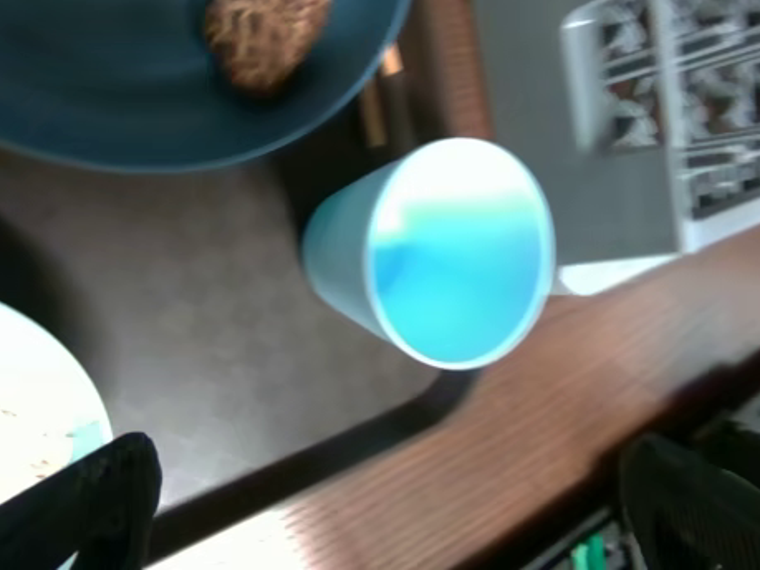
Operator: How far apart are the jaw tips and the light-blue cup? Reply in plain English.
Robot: roughly 0.153 meters
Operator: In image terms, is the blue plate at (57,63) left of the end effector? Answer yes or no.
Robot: yes
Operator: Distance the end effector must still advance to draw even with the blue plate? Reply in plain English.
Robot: About 0.130 meters along the axis.
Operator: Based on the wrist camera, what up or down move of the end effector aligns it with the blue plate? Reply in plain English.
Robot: It's 0.055 meters up.
